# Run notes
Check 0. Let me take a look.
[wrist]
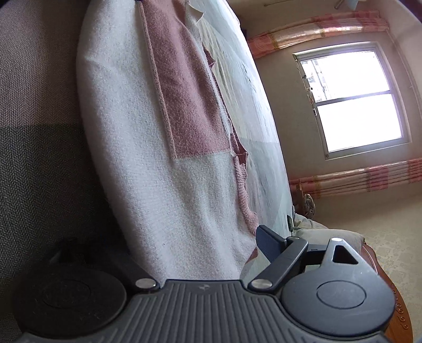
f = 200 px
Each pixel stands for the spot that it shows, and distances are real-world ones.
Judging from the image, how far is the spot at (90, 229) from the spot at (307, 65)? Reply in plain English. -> Looks like 2.76 m.
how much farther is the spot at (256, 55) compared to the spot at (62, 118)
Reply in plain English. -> The spot at (256, 55) is 1.90 m farther back.
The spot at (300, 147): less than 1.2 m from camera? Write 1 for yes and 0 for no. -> 0
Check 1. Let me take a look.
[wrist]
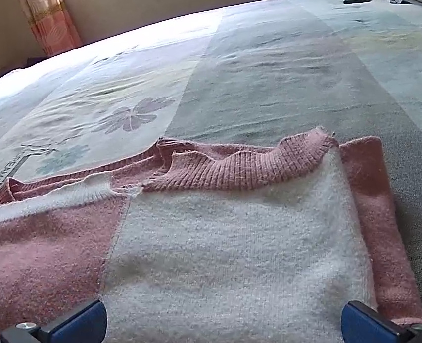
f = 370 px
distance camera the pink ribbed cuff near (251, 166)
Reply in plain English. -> Depth: 0.24 m.
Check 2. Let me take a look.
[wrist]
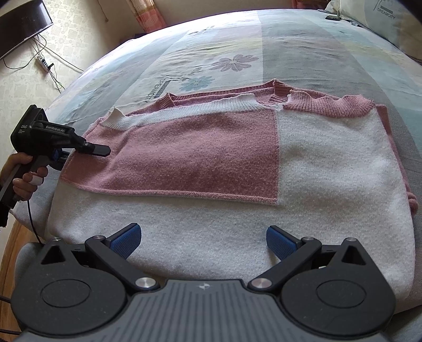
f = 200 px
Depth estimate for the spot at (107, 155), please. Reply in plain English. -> It's roughly 0.26 m from the lens.
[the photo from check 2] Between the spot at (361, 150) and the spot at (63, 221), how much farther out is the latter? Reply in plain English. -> Close to 0.08 m.
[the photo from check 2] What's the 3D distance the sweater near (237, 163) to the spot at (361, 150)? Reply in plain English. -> That's roughly 0.14 m.
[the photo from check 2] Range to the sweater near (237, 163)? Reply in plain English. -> 0.18 m, roughly.
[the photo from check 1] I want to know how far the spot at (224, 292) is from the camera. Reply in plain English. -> I'd say 0.16 m.
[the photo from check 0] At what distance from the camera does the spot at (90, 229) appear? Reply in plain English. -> The spot at (90, 229) sits about 0.10 m away.
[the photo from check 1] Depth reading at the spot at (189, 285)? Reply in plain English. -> Somewhere near 0.17 m.
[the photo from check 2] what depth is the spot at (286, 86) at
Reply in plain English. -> Close to 0.25 m.
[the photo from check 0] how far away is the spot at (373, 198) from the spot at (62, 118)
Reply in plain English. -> Approximately 2.64 m.
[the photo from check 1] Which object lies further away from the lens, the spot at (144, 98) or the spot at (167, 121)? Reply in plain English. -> Looks like the spot at (144, 98).
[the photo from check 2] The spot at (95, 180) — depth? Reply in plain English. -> Its depth is about 0.25 m.
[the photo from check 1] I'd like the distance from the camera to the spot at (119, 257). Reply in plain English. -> I'd say 0.19 m.
